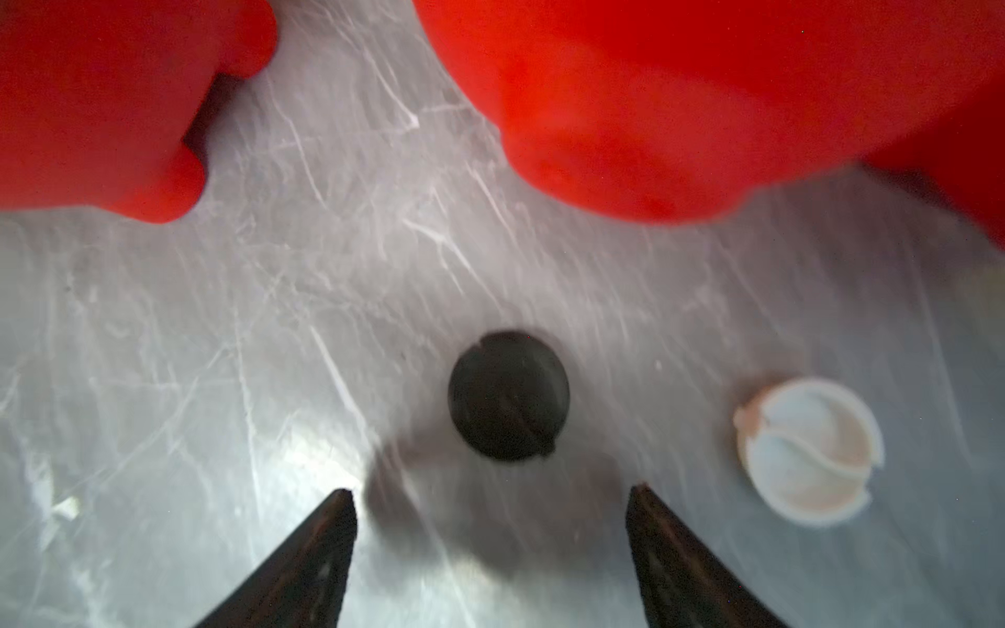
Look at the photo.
### Jaw opening for the black plug located at (507, 395)?
A: 6 centimetres
B: 3 centimetres
B

### Hey, how wide's the white plug located at (810, 451)?
A: 5 centimetres
B: 8 centimetres
C: 4 centimetres
C

